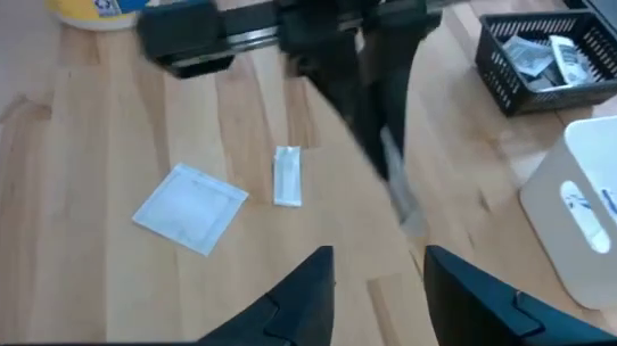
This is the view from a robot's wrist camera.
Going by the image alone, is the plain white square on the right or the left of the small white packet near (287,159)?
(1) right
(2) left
2
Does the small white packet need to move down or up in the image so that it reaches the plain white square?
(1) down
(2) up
1
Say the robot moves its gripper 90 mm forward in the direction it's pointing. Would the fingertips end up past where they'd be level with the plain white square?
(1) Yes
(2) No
2
